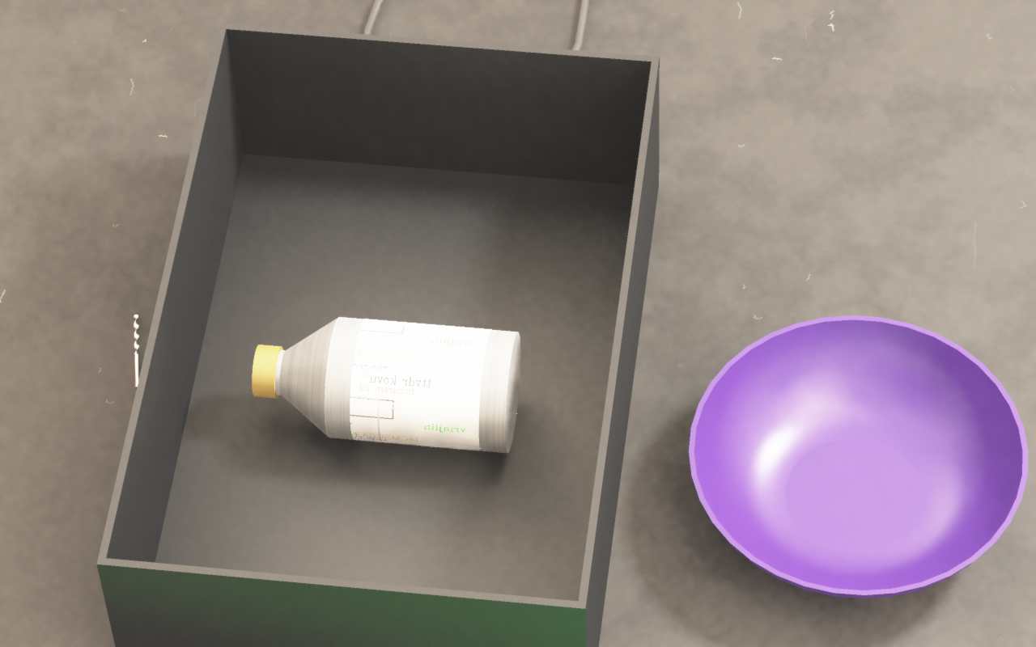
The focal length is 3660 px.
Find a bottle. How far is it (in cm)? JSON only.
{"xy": [400, 382], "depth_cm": 206.3}
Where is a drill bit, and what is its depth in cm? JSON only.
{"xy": [137, 354], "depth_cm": 215.9}
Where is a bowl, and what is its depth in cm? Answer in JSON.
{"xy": [858, 456], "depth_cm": 210.0}
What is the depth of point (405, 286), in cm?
218.3
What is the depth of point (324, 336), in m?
2.08
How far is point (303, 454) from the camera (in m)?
2.11
